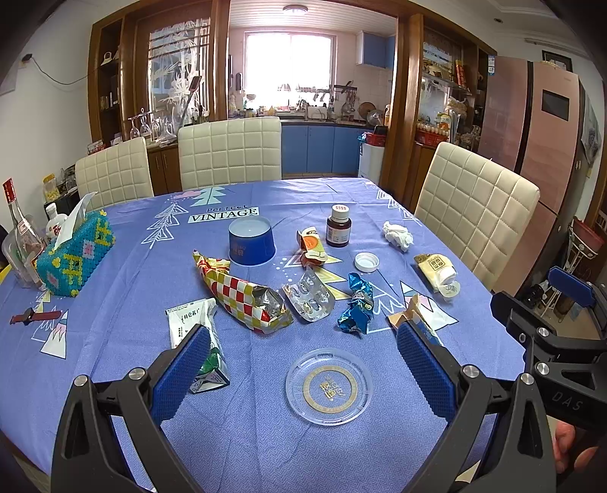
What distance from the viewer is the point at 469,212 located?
53.1 cm

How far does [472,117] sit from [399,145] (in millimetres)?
920

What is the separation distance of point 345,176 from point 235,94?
6.870 feet

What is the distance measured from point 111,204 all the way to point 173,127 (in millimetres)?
997

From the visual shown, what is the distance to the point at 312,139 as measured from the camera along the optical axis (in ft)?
9.687

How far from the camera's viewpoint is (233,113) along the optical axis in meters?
2.826

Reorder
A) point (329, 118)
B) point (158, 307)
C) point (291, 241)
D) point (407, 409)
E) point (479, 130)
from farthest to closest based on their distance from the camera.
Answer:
point (329, 118) → point (479, 130) → point (291, 241) → point (158, 307) → point (407, 409)

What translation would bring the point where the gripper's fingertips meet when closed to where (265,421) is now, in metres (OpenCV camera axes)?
(-0.036, 0.125, 0.054)

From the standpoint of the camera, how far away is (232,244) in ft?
1.196

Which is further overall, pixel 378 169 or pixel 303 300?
pixel 378 169

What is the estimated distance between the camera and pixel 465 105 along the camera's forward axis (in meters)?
1.496

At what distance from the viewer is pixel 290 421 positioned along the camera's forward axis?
0.611 feet

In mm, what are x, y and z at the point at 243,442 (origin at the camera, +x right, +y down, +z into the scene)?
(-57, 175, 164)

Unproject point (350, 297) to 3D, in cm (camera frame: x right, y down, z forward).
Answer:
(6.7, 5.6, 32.5)

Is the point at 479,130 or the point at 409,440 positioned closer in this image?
the point at 409,440

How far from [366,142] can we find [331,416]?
230.6 centimetres

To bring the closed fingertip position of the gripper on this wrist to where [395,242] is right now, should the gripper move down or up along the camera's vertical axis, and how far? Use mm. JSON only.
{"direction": "up", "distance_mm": 64}

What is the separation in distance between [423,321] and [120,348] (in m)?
0.399

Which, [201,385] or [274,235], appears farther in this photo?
[274,235]

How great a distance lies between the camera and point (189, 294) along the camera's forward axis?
317 millimetres

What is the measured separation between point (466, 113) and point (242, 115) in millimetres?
2912

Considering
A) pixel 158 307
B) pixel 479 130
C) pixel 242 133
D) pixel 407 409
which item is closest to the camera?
pixel 407 409

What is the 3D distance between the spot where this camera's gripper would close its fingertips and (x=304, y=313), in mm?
164

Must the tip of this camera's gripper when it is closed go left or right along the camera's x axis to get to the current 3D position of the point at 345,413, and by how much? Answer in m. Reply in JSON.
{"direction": "right", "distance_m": 0.042}

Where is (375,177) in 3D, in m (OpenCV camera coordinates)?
(0.711, -0.801, 2.148)

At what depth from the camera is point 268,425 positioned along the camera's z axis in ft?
0.597

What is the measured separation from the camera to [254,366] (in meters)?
0.236
